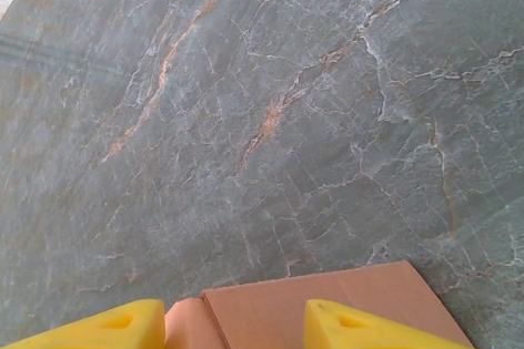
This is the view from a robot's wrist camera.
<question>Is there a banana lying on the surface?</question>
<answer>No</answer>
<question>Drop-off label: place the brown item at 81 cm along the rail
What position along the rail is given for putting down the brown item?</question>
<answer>The brown item should go at 81 cm along the rail.</answer>
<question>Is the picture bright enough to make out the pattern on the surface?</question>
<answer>Yes, it is well lit</answer>
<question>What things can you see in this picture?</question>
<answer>A brown cardboard-like object, a grey veined surface and yellow gripper fingers</answer>
<question>Tell me how to nudge the arm so it's aiming right at the box @ column 275, row 327. Answer in cm. Leave out the unit. Count left and down as positive.</question>
<answer>[-0.9, 0.8]</answer>
